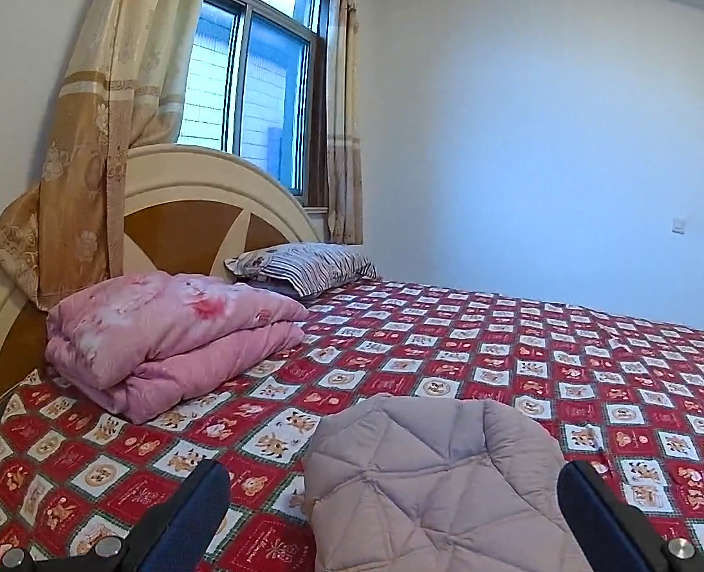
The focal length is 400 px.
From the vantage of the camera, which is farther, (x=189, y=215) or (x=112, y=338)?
(x=189, y=215)

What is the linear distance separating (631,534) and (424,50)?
2629 millimetres

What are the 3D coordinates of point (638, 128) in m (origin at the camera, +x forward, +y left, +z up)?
(1.748, -1.625, 1.013)

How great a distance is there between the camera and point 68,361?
65.4 centimetres

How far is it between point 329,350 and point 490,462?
2.064 ft

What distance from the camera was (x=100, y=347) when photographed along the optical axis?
582 mm

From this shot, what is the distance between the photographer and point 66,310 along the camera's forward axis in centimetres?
75.4

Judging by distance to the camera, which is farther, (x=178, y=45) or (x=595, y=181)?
(x=595, y=181)

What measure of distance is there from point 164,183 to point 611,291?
2275 mm

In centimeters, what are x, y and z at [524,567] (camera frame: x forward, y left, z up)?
(20.6, -11.9, -19.5)

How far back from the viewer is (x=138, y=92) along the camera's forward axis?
93.3 cm

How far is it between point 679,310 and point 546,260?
947mm

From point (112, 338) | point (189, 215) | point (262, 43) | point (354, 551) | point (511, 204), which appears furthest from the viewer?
point (511, 204)

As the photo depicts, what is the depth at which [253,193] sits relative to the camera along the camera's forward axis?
151.9 cm

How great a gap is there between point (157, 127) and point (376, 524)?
4.047ft

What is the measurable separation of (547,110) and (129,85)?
209.0cm

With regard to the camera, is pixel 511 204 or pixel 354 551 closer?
pixel 354 551

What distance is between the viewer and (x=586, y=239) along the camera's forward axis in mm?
1984

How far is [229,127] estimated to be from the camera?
1532 mm

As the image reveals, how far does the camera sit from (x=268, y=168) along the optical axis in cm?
182.6

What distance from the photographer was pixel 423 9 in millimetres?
2108

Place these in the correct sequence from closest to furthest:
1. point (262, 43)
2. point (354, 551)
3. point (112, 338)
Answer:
1. point (354, 551)
2. point (112, 338)
3. point (262, 43)

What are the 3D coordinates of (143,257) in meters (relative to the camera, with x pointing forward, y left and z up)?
(1.084, 0.633, 0.107)
